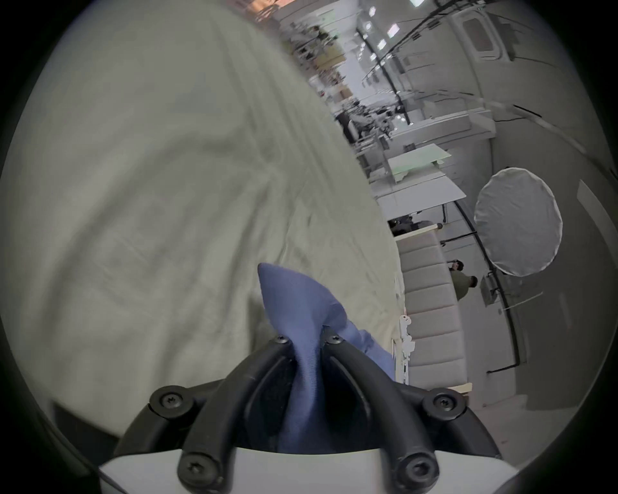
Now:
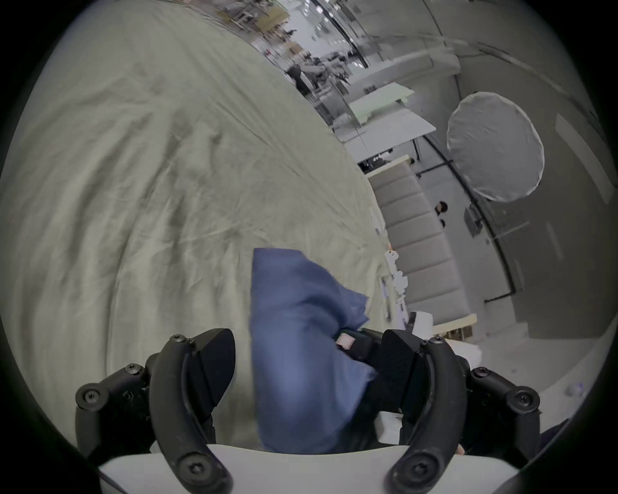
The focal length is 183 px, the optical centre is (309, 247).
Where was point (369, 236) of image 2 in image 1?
[390, 301]
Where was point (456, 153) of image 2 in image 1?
[481, 226]
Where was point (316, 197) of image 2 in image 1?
[360, 269]
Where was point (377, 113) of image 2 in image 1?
[412, 173]
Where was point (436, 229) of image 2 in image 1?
[450, 300]
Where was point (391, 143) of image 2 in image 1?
[422, 206]
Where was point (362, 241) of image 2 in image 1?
[384, 306]
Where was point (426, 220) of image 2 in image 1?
[442, 290]
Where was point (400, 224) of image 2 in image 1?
[418, 291]
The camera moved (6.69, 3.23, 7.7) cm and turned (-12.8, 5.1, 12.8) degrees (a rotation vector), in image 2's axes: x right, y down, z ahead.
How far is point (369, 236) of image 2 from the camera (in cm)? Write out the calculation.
Same point in image 1: (390, 301)
Lens distortion: too large to triangulate
Depth by eye: about 65.1 cm
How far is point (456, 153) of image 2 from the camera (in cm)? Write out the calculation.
Same point in image 1: (481, 226)
Lens distortion: too large to triangulate
Depth by eye: about 102.2 cm
